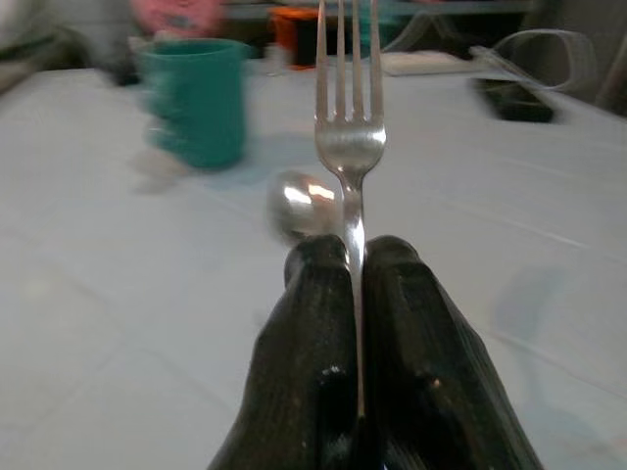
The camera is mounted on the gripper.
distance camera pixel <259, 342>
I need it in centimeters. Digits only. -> 6.6
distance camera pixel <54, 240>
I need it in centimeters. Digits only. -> 26.5
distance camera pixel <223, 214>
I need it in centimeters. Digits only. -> 28.7
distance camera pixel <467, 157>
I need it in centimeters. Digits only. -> 38.4
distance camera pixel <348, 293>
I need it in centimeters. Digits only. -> 7.1
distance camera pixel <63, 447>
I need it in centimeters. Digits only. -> 15.1
